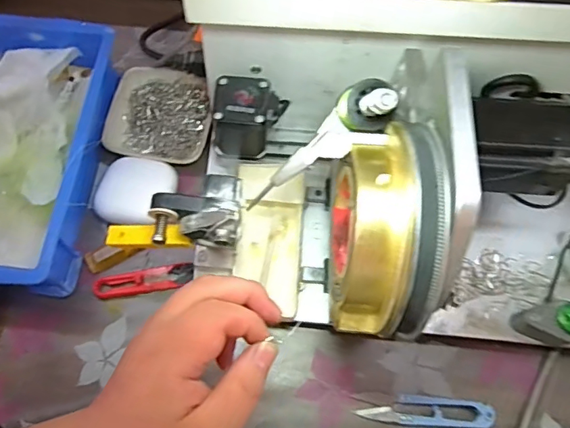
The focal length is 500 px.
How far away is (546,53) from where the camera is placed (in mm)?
366

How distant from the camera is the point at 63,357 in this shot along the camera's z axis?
39.4 cm

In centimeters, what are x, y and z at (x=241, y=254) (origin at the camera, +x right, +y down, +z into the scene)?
(-3.8, 3.4, 41.8)

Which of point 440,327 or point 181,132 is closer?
point 440,327

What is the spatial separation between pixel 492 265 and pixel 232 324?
0.271 meters

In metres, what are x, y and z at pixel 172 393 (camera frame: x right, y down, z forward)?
(-0.054, 0.083, 0.229)

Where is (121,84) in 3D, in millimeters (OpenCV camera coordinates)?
(-163, -128, 474)

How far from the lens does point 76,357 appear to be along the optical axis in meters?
0.396

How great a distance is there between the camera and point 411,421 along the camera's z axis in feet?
1.312

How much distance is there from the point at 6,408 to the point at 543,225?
1.549 feet

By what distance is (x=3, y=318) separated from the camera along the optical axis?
40.4 cm

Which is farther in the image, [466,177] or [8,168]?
[8,168]

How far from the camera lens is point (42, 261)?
353 millimetres

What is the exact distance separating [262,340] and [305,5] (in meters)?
0.204

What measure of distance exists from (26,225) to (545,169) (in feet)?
1.362

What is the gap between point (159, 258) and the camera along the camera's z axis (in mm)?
438

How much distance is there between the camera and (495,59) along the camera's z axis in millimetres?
370

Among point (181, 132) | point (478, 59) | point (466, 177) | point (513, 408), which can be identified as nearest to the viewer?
point (466, 177)

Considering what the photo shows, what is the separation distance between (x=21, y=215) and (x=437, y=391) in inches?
15.02

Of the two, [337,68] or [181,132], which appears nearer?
[337,68]

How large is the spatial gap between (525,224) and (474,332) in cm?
11.2

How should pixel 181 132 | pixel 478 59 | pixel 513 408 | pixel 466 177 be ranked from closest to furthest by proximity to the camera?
pixel 466 177 < pixel 478 59 < pixel 513 408 < pixel 181 132

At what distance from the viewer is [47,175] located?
0.415m
